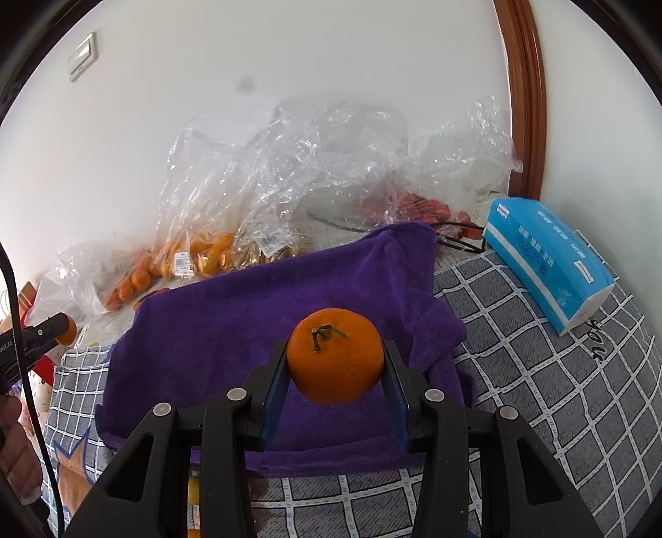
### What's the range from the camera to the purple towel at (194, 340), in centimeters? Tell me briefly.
The camera is separated from the purple towel at (194, 340) by 25.3 cm.

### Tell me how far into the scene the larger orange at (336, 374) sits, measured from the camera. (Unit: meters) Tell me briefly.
Relative to the camera, the larger orange at (336, 374) sits at a depth of 0.089 m.

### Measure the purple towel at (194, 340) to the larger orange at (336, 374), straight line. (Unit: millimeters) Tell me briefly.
distance from the purple towel at (194, 340) to the larger orange at (336, 374) is roughly 232 mm

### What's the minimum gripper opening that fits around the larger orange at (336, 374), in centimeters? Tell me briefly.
To grasp the larger orange at (336, 374), the gripper must open about 3.8 cm.

